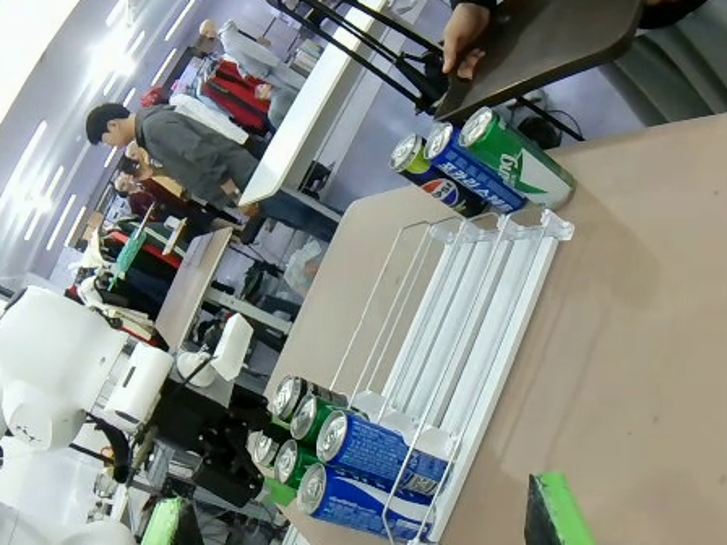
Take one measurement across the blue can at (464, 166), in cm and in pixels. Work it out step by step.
True span ~ 13.5 cm
Edge pixels: (430, 133), (510, 211)
Span in the image = sqrt((510 - 430)**2 + (211 - 133)**2) = 112 px
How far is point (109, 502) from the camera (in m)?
2.62
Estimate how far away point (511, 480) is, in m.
0.53
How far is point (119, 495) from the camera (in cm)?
266.2
